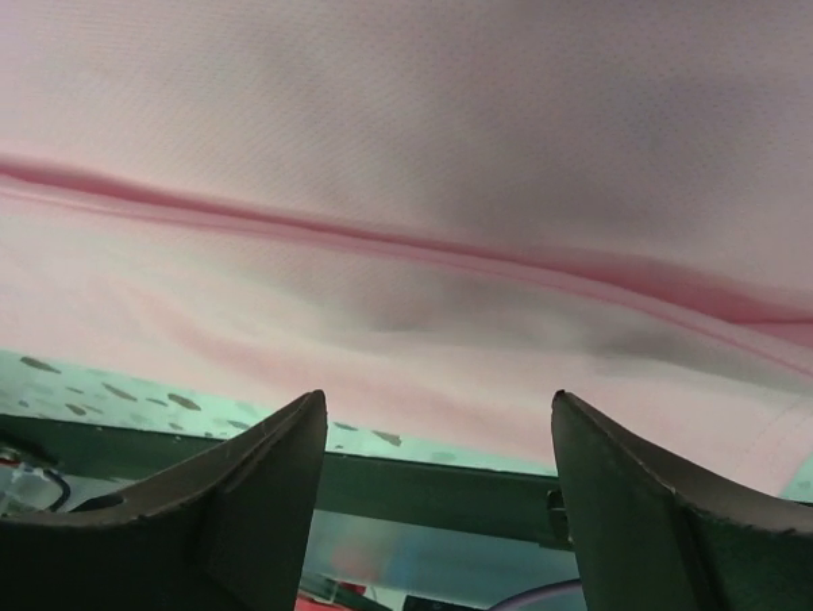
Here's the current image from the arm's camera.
What is the projected distance from the fingertips to the pink cloth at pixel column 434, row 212 along the approach direction? (Unit: centimeters) Leave out the unit. 2
Gripper pointing at the pink cloth with under 2.7 centimeters of offset from its axis? Nope
